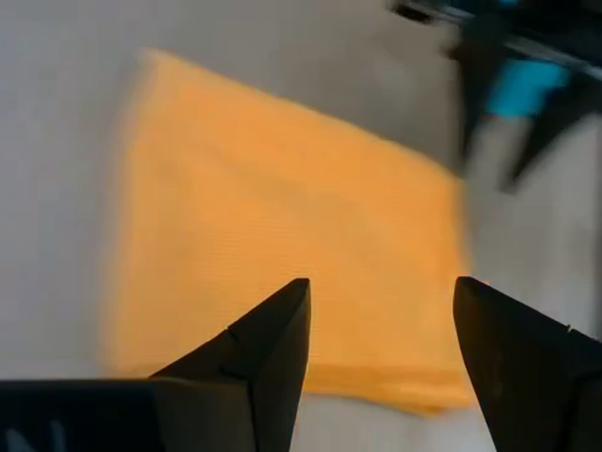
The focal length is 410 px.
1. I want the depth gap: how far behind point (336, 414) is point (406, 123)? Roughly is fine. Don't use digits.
ten centimetres
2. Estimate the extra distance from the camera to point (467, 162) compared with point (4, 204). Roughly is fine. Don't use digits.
seven centimetres
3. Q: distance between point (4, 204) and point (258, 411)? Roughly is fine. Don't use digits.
sixteen centimetres
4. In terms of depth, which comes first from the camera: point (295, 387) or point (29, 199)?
point (295, 387)
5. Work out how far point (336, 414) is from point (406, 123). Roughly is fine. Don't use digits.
twenty centimetres
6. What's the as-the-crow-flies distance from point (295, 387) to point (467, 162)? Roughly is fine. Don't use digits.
twenty centimetres
